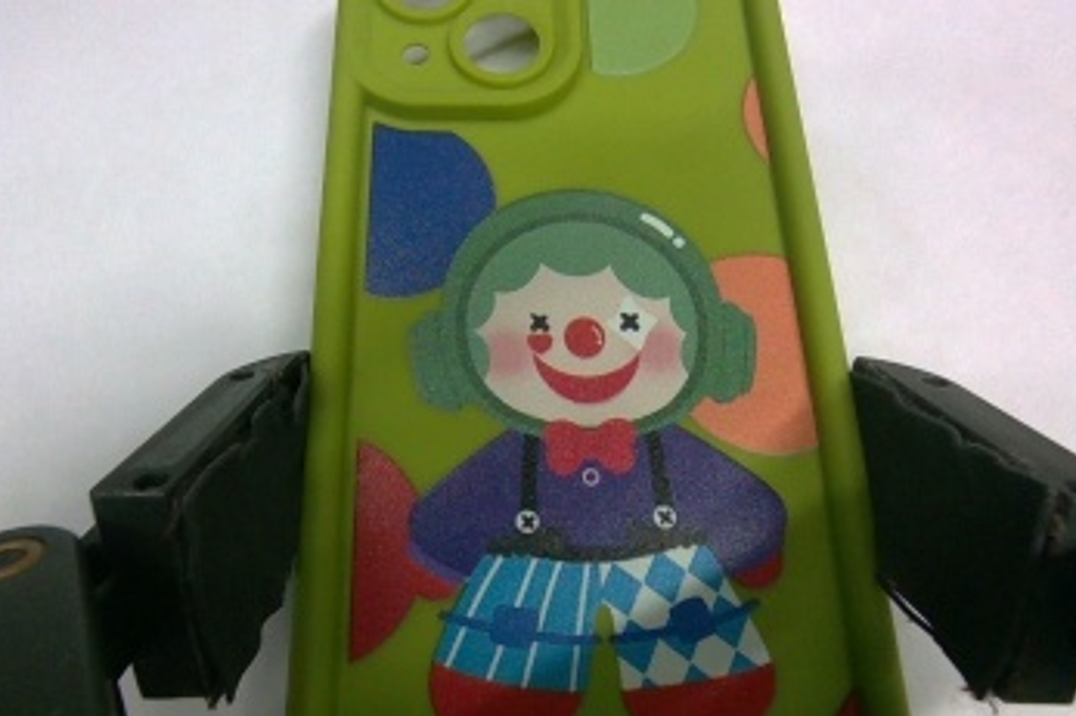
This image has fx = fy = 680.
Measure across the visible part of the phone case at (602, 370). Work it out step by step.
True size ≈ 6.8 cm
Edge pixels: (315, 372), (846, 369)
Size in pixels = √((846 − 315)² + (372 − 369)²) = 531 px
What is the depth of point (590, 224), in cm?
9.4
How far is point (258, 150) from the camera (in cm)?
11.9
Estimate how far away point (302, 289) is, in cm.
11.1
